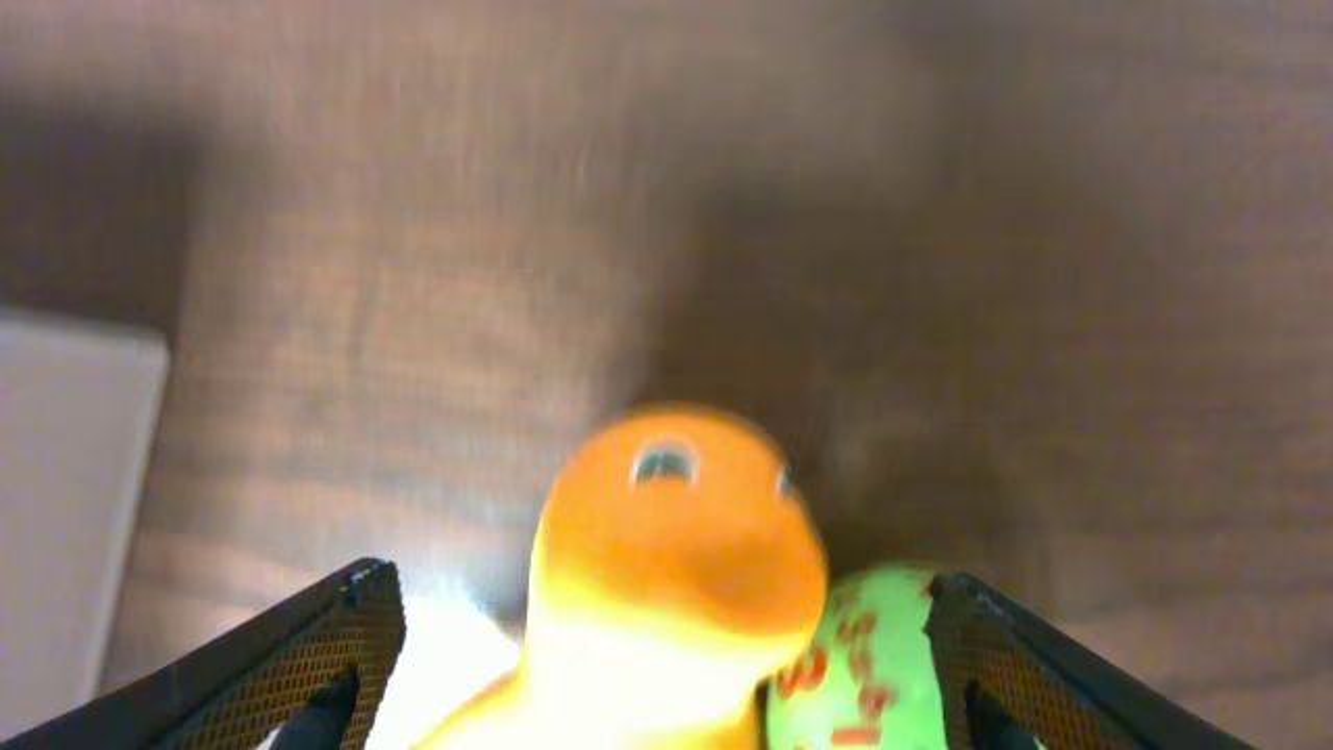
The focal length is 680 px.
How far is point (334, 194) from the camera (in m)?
0.20
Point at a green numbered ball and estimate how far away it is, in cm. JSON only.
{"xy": [854, 698], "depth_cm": 12.9}
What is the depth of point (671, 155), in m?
0.20
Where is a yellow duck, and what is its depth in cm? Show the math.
Location: (677, 582)
Edges: (532, 558), (763, 678)
Apparent size = sqrt((763 - 532)^2 + (678 - 558)^2) = 260 px
True size: about 5.0 cm
Distance from the camera = focal length * true size / apparent size = 680 * 5.0 / 260 = 13.1 cm
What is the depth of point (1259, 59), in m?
0.20
